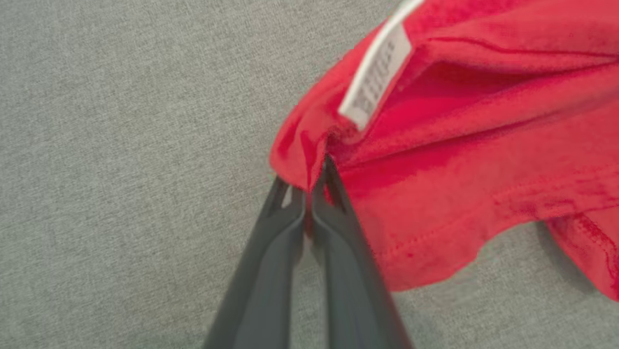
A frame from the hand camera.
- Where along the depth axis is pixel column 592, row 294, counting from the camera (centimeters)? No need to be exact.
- Close to 16cm.
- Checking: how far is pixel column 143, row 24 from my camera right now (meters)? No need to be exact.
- 0.19m from the camera.
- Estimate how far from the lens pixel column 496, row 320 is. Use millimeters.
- Approximately 163mm.
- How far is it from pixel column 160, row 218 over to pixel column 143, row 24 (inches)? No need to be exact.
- Looks like 4in.
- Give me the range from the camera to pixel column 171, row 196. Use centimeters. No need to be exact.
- About 17cm.
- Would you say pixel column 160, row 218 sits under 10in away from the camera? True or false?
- true
